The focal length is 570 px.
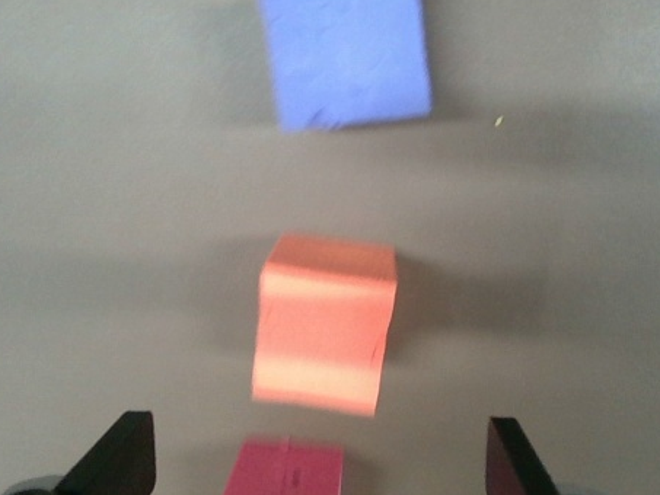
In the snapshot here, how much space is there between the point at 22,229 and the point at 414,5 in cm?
23.9

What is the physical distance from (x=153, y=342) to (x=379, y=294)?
147 mm

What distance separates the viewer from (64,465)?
356 mm

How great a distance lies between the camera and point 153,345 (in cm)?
32.8

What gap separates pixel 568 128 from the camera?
0.907ft

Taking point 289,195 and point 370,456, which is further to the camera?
point 370,456

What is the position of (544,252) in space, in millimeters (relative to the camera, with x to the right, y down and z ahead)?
(114, 3, 295)

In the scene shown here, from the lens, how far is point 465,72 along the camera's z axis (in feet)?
0.90

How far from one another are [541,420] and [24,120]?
0.33 meters

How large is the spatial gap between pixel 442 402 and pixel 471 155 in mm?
142

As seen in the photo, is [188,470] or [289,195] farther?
[188,470]

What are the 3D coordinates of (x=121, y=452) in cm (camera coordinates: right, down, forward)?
(-4.7, 4.7, 13.2)

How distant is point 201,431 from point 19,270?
0.14 m

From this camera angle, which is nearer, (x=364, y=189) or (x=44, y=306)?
(x=364, y=189)

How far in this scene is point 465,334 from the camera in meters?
0.31

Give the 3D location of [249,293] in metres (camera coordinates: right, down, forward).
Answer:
(-0.044, 0.025, 0.315)

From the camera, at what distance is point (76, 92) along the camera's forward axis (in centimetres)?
29.1

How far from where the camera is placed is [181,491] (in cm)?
35.5

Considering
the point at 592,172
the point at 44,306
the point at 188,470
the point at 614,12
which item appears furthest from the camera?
the point at 188,470

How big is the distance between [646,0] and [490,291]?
16.2 cm

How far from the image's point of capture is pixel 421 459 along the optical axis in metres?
0.34

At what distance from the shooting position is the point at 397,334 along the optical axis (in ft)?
1.03

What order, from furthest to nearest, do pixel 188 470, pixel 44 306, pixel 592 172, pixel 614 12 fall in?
pixel 188 470, pixel 44 306, pixel 592 172, pixel 614 12
